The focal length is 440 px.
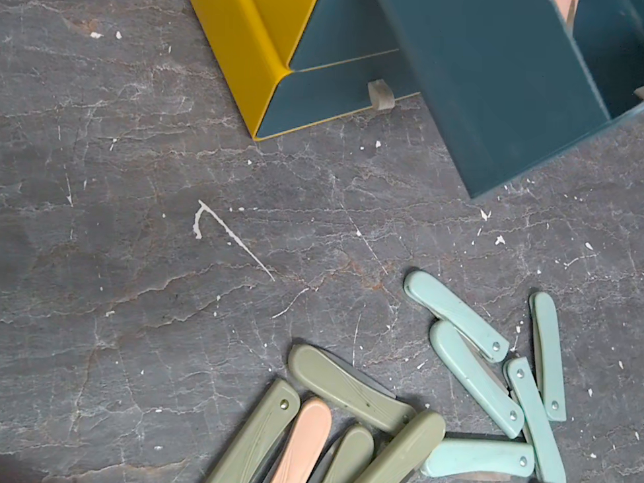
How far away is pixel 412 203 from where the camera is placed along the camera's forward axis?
1.194 feet

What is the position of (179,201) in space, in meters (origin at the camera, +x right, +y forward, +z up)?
(-0.093, 0.289, 0.024)

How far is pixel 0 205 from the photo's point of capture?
9.75 inches

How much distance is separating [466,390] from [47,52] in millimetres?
359

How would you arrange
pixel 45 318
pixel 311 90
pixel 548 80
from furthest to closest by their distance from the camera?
pixel 311 90 → pixel 45 318 → pixel 548 80

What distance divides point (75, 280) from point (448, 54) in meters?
0.222

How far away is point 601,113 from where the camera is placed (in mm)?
129

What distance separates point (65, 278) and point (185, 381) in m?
0.087

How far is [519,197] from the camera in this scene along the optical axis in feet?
1.360

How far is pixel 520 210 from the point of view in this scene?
0.411 m

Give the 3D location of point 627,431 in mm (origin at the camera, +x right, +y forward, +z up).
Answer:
(262, 379, -154)

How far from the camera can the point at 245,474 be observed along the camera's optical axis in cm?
24.6

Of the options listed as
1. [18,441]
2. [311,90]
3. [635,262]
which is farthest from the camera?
[635,262]

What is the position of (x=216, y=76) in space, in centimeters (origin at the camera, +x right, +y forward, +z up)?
(-7.7, 32.8, 11.2)

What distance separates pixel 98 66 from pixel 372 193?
208mm

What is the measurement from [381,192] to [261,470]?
0.682ft

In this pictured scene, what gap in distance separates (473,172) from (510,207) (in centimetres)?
26.0

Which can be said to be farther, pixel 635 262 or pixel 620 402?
pixel 635 262

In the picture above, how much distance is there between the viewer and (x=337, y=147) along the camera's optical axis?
35.2cm

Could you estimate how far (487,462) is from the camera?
1.013 ft

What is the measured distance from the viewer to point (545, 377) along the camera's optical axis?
35.2cm

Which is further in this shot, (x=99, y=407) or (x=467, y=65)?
(x=99, y=407)

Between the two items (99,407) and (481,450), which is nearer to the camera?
(99,407)
